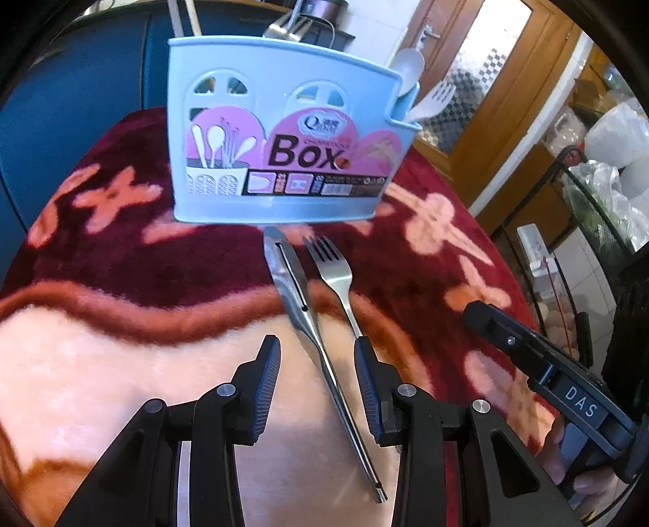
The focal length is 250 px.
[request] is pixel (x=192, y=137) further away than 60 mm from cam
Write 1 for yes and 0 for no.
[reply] 1
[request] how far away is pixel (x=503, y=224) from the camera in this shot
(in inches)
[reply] Maybe 17.3 in.
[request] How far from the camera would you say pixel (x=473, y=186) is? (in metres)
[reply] Somewhere near 1.296 m.
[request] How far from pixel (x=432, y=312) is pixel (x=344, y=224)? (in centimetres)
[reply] It comes to 10.5 cm.
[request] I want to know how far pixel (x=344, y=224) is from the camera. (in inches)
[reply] 8.5 in or so.
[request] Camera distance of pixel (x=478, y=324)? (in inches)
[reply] 5.2 in, roughly.
